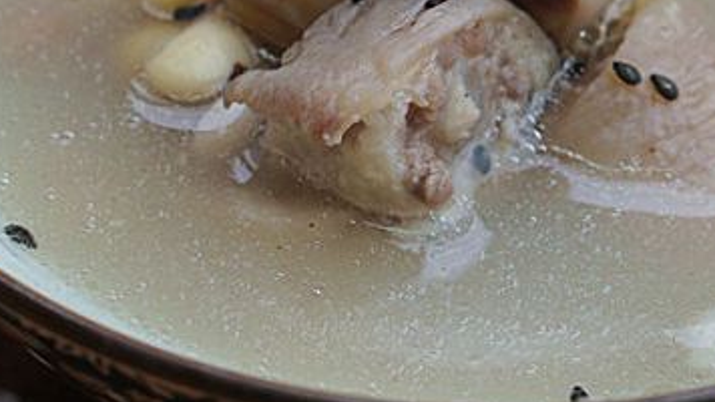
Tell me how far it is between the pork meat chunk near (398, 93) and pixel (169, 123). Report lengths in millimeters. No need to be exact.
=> About 28 millimeters apart.
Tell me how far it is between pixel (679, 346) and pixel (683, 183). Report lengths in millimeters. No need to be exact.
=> About 19 millimeters apart.
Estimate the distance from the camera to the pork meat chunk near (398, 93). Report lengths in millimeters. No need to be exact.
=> The depth is 290 millimeters.
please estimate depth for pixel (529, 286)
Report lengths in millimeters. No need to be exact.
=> About 294 millimeters.
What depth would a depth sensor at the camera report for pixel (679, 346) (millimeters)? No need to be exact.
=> Its depth is about 289 millimeters.
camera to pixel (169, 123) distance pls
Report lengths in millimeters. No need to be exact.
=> It's roughly 306 millimeters from the lens.
